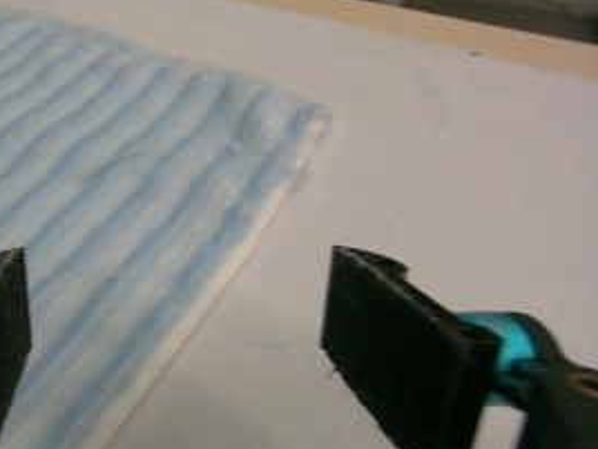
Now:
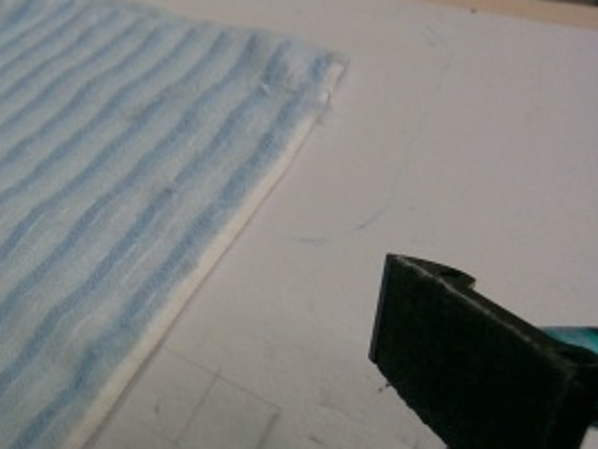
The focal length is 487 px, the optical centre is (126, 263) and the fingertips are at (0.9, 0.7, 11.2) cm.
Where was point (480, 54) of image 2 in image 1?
[479, 109]
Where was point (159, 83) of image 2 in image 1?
[119, 136]
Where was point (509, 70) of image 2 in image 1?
[510, 130]
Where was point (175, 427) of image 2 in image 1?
out of view
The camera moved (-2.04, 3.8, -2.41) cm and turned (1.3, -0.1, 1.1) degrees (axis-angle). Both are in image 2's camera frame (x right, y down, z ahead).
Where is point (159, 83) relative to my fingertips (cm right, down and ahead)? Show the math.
In image 1: (119, 136)
Lens distortion: small
With the camera's turn undone = (119, 136) rotated by (-1.3, 0.1, -1.1) degrees = (118, 148)
Parallax in y = 148 − 83 = 65 px
Pixels from centre = 148 − 263 = -115 px
Depth = (focal length × move down − pixels from centre × move ahead) ÷ parallax = (487 × 3.8 − (-115) × (-2.41)) ÷ 65 = (1850.6 − 277.15) ÷ 65 = 1573.45 ÷ 65 = 24.2 cm
Right of the camera = (x − centre x) × depth ÷ focal length = (159 − 126) × 24.2 ÷ 487 = 1.6 cm
Down from the camera = (y − centre y) × depth ÷ focal length = (83 − 263) × 24.2 ÷ 487 = -8.9 cm
From the fingertips = (right, down, depth) − fingertips = (1.6, -8.9, 24.2) − (0.9, 0.7, 11.2) = (0.7, -9.6, 13.0) cm
Between the fingers? no
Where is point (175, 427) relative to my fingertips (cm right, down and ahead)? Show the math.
In image 1: out of view, so can't triangulate
Depth ≈ 13.6 cm
Right of the camera = (x − centre x) × depth ÷ focal length = (175 − 126) × 13.6 ÷ 487 = 1.4 cm
Down from the camera = (y − centre y) × depth ÷ focal length = (427 − 263) × 13.6 ÷ 487 = 4.6 cm
From the fingertips = (right, down, depth) − fingertips = (1.4, 4.6, 13.6) − (0.9, 0.7, 11.2) = (0.5, 3.9, 2.4) cm
Between the fingers? no
